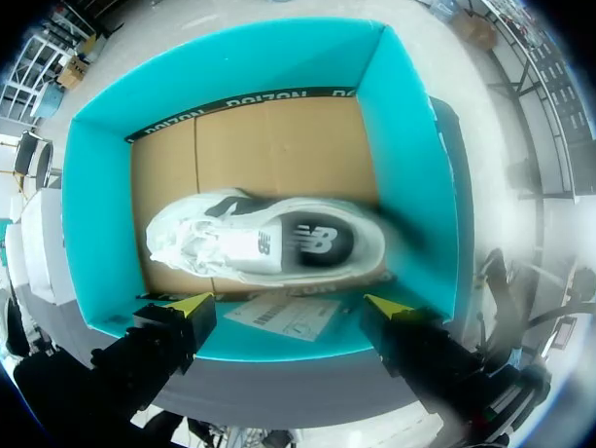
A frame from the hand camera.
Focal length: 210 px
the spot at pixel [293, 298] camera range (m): 0.234
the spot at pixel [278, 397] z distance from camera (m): 0.289
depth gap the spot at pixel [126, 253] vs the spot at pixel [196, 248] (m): 0.046
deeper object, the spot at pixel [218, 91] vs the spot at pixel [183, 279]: spot at pixel [183, 279]
